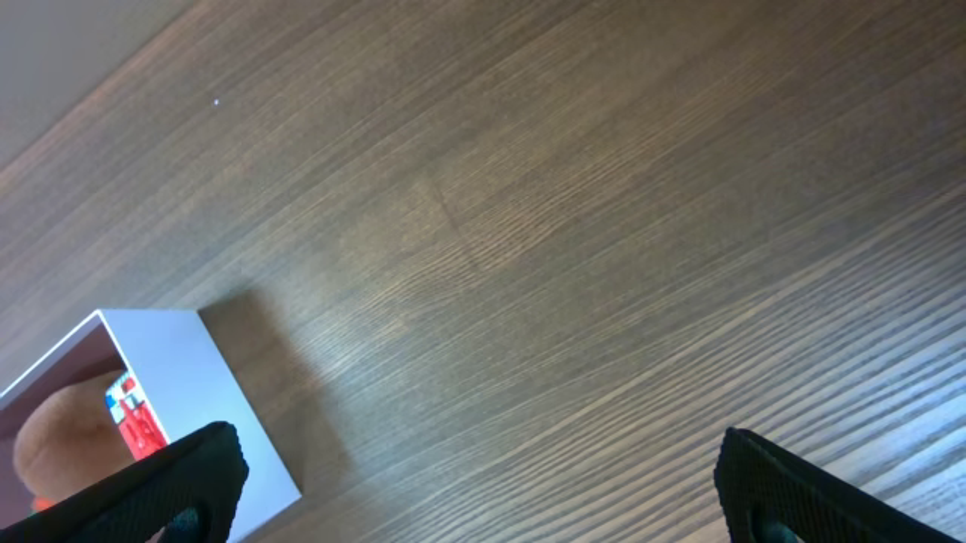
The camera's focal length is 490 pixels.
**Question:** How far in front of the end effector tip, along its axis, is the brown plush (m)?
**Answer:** 0.198

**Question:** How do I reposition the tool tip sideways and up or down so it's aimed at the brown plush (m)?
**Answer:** left: 0.304, then down: 0.202

